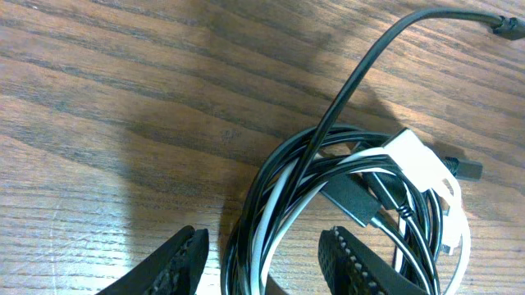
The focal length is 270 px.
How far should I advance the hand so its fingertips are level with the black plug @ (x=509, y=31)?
0.092 m
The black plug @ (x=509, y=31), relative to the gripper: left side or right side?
Right
